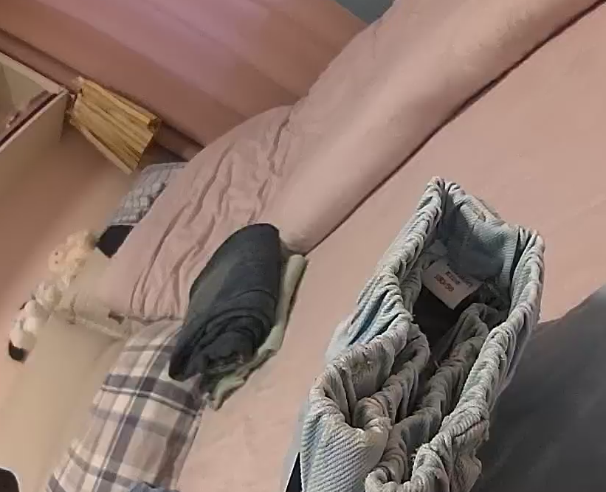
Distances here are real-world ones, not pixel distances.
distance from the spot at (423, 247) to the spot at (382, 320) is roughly 3cm
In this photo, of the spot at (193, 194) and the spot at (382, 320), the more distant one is the spot at (193, 194).
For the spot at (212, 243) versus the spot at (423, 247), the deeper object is the spot at (212, 243).
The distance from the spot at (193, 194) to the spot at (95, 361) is 53cm.
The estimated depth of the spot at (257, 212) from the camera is 100cm.
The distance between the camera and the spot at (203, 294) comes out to 67cm.
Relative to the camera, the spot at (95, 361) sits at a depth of 115cm.
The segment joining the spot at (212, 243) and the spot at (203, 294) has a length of 34cm.
